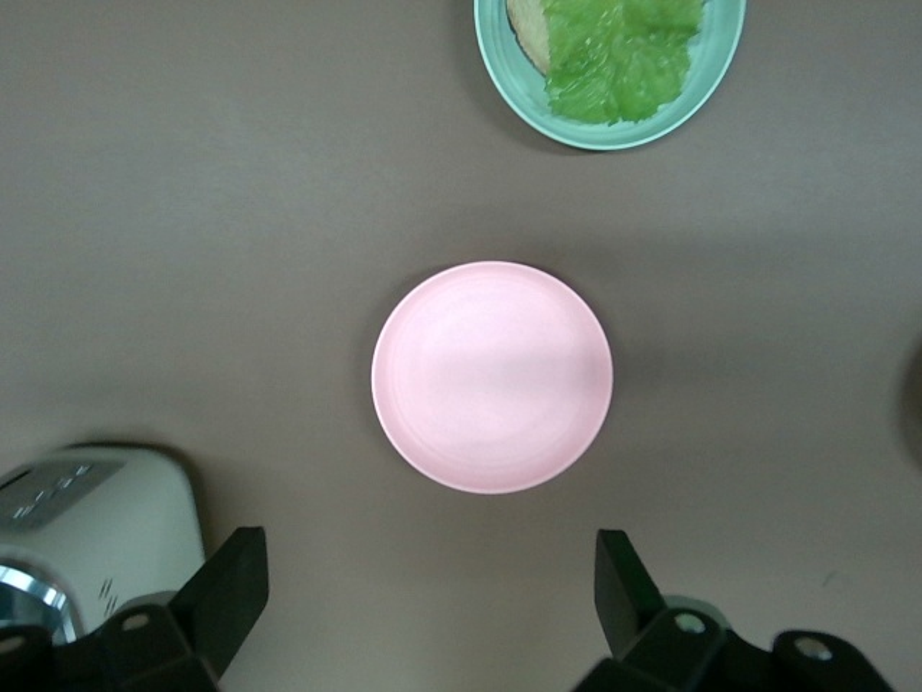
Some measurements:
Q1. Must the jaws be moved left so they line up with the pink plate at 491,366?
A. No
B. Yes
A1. A

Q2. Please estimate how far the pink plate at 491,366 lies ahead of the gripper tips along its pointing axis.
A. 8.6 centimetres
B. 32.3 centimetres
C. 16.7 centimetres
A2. B

